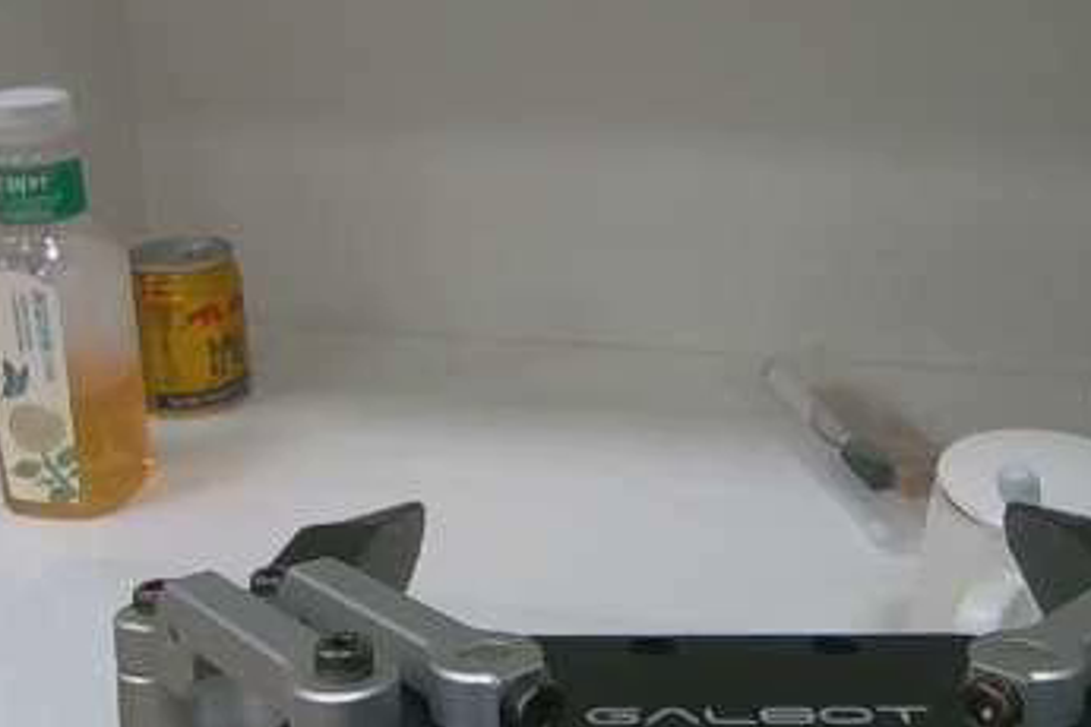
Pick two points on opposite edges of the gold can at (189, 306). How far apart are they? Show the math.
Physical span ≈ 9.7 cm
Opposite edges: (182, 239), (202, 409)
Span in the image = sqrt((202 - 182)^2 + (409 - 239)^2) = 171 px
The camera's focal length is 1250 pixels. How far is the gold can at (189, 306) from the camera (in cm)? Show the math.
Depth = focal length * physical span / span in the image = 1250 * 9.7 / 171 = 70.9 cm
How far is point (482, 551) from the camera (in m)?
0.581
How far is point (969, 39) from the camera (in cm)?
72.8
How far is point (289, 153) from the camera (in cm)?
81.2
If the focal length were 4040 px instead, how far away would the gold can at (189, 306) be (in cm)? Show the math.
Depth = focal length * physical span / span in the image = 4040 * 9.7 / 171 = 229.2 cm
